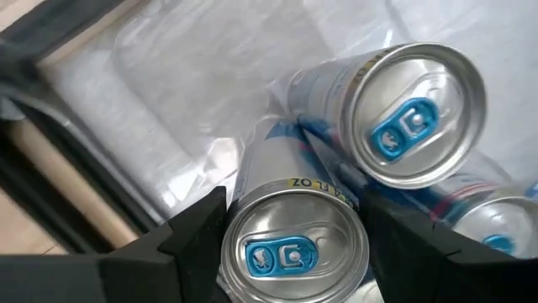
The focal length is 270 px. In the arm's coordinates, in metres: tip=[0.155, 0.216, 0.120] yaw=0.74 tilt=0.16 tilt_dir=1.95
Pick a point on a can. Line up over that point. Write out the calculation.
Can: at (294, 252)
Going straight down, the gripper lands at: (296, 201)
Offset right in the image ≈ -0.004 m
Offset up in the image ≈ -0.011 m
Image right, in the arm's axes = (cos(yaw), sin(yaw)) = (cos(0.74), sin(0.74)) = (0.738, 0.674)
Image up, in the arm's axes = (-sin(yaw), cos(yaw)) = (-0.674, 0.738)
Move = offset right × image right + offset up × image up = -0.004 × (0.738, 0.674) + (-0.011) × (-0.674, 0.738) = (0.004, -0.011) m
Goal = tip + move = (0.155, 0.216) + (0.004, -0.011) = (0.159, 0.205) m
Length of the move = √(0.004² + (-0.011)²) = 0.012 m
Lined up before moving (within 0.02 m)? 0.012 < 0.02, so yes
